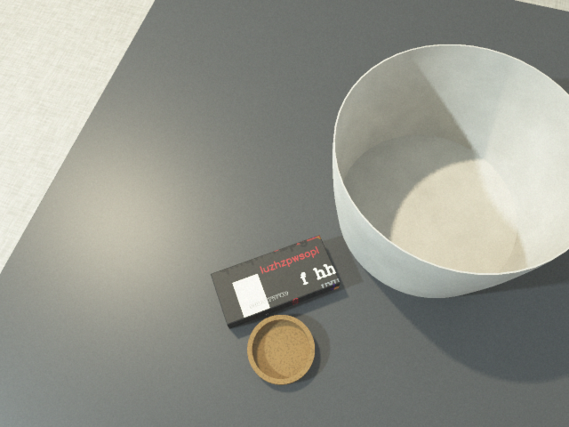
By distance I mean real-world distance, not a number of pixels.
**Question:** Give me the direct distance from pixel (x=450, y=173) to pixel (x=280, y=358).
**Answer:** roughly 25.4cm

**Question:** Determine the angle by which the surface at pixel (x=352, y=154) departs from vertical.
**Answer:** roughly 9°

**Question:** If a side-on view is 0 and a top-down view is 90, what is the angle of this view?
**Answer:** roughly 66°

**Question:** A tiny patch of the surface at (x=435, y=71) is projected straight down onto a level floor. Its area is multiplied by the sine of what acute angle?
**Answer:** roughly 5°

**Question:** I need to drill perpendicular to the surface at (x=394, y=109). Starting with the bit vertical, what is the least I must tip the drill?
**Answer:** roughly 82°

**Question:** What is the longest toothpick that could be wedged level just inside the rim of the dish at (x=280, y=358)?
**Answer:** roughly 5.1cm

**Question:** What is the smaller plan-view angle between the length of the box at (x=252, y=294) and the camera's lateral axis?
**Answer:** roughly 21°

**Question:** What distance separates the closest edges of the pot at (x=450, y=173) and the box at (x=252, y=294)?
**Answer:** roughly 2.1cm

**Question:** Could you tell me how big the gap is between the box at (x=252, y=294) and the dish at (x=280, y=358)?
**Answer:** roughly 0.5cm

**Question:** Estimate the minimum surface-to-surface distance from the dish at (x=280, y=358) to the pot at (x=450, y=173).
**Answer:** roughly 7.8cm

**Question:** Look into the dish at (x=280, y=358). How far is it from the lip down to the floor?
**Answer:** roughly 0.9cm

